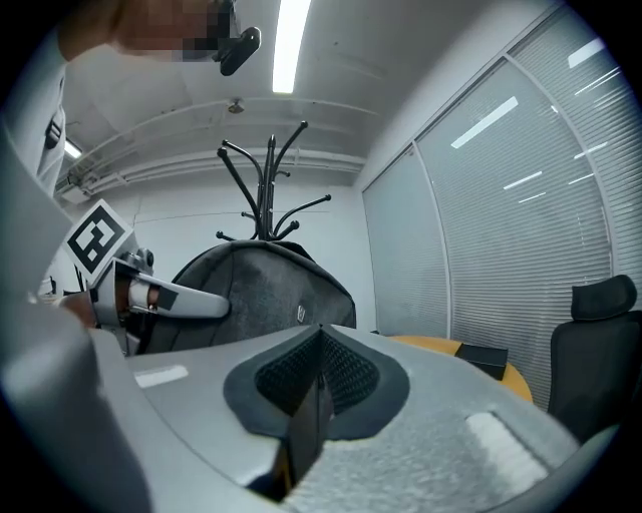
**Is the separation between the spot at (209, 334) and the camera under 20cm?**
Yep

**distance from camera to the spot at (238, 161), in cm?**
The spot at (238, 161) sits 162.6cm from the camera.

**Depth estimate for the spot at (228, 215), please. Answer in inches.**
The spot at (228, 215) appears at a camera distance of 74.5in.

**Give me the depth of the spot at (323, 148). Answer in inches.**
In this image, the depth of the spot at (323, 148) is roughly 82.0in.

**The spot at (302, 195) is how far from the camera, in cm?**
Along the camera's viewing axis, the spot at (302, 195) is 216.4cm out.

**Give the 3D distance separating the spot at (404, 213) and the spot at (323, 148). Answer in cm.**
Measured in 3D, the distance from the spot at (404, 213) to the spot at (323, 148) is 163.9cm.

